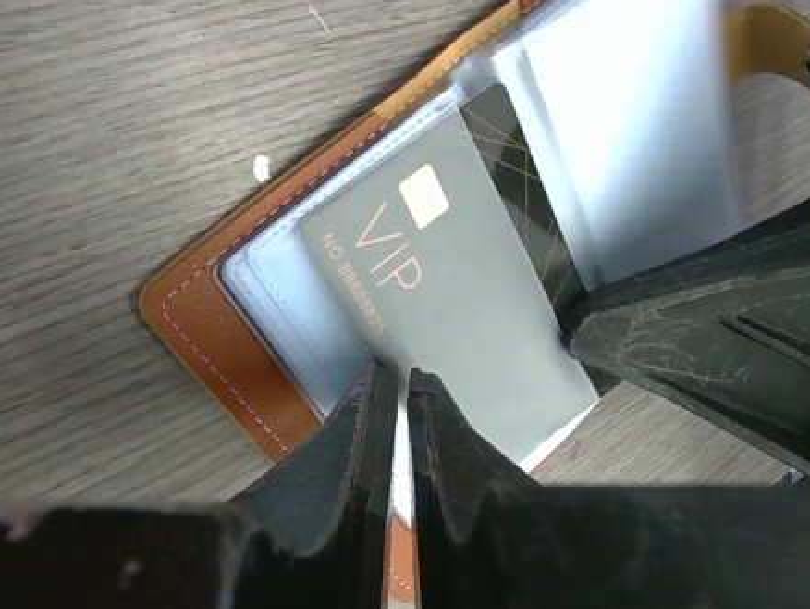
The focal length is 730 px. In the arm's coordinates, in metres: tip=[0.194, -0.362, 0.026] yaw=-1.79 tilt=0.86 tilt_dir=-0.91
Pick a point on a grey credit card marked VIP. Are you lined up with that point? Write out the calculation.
Grey credit card marked VIP: pixel (441, 285)
Going straight down, the gripper lands at: (363, 370)
Error right in the image ≈ 0.013 m
Error up in the image ≈ 0.018 m
Image right, in the arm's axes = (cos(yaw), sin(yaw)) = (cos(-1.79), sin(-1.79)) = (-0.217, -0.976)
Image up, in the arm's axes = (-sin(yaw), cos(yaw)) = (0.976, -0.217)
Move = error right × image right + error up × image up = 0.013 × (-0.217, -0.976) + 0.018 × (0.976, -0.217) = (0.015, -0.017) m
Target = tip + move = (0.194, -0.362) + (0.015, -0.017) = (0.209, -0.379) m
Distance to move = √(0.015² + (-0.017)²) = 0.023 m
Lined up (within 0.02 m)? 0.023 ≥ 0.02, so no
